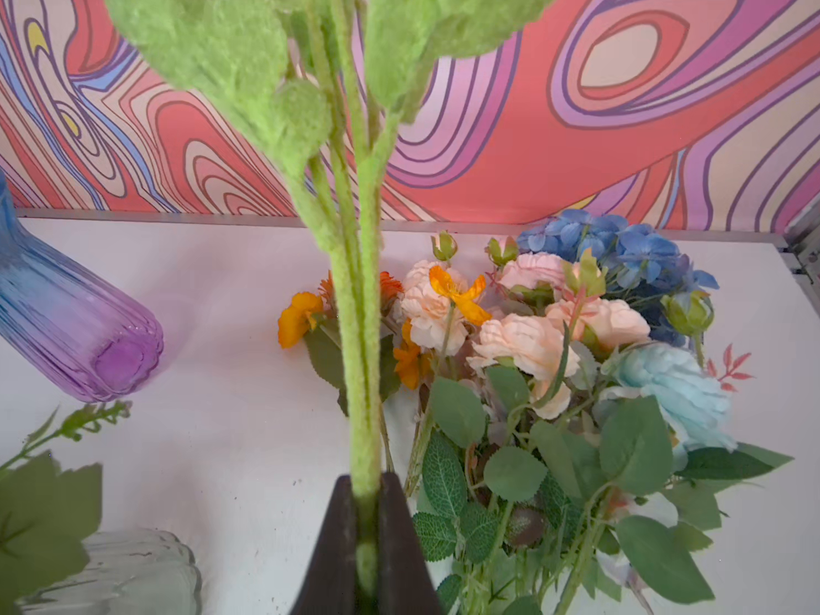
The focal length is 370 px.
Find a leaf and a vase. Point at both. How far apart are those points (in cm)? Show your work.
Leaf: at (660, 558), depth ≈ 17.9 cm
Vase: at (110, 353), depth ≈ 36.5 cm
Difference across the image ≈ 39.8 cm
Depth difference = 36.5 - 17.9 = 18.6 cm
Total distance = √(difference across the image² + depth difference²) = √(39.8² + 18.6²) = 43.9 cm
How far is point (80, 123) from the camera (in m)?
0.517
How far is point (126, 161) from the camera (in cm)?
55.0
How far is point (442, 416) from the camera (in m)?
0.266
